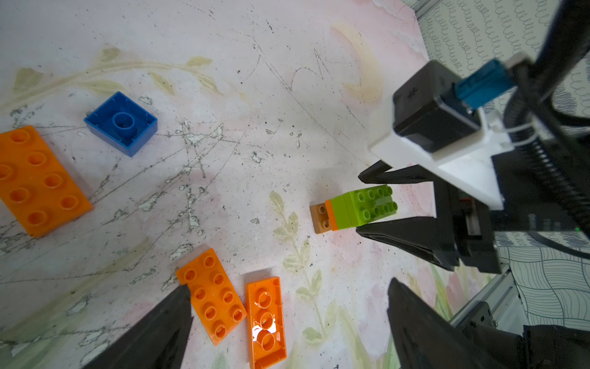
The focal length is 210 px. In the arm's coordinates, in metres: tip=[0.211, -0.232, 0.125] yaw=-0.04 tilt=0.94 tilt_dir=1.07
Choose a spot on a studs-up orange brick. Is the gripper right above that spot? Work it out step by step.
Studs-up orange brick: pixel (216, 301)
Where the gripper would land: (229, 279)
Gap right in the picture ≈ -0.009 m
Gap up in the picture ≈ -0.016 m
Picture right, in the arm's axes = (cos(yaw), sin(yaw)) = (cos(-0.04), sin(-0.04)) = (0.999, -0.040)
Picture up, in the arm's axes = (-sin(yaw), cos(yaw)) = (0.040, 0.999)
Move = gap right × picture right + gap up × picture up = -0.009 × (0.999, -0.040) + (-0.016) × (0.040, 0.999) = (-0.010, -0.016) m
New position = tip + move = (0.211, -0.232) + (-0.010, -0.016) = (0.201, -0.248) m
Distance to move = √((-0.010)² + (-0.016)²) = 0.019 m
Lined up (within 0.02 m)? 0.019 < 0.02, so yes
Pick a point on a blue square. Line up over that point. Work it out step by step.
Blue square: pixel (119, 122)
Where the gripper would land: (229, 279)
Gap right in the picture ≈ -0.097 m
Gap up in the picture ≈ 0.108 m
Picture right, in the arm's axes = (cos(yaw), sin(yaw)) = (cos(-0.04), sin(-0.04)) = (0.999, -0.040)
Picture up, in the arm's axes = (-sin(yaw), cos(yaw)) = (0.040, 0.999)
Move = gap right × picture right + gap up × picture up = -0.097 × (0.999, -0.040) + 0.108 × (0.040, 0.999) = (-0.093, 0.112) m
New position = tip + move = (0.211, -0.232) + (-0.093, 0.112) = (0.118, -0.120) m
Distance to move = √((-0.093)² + 0.112²) = 0.146 m
Lined up already (within 0.02 m)? 0.146 ≥ 0.02, so no
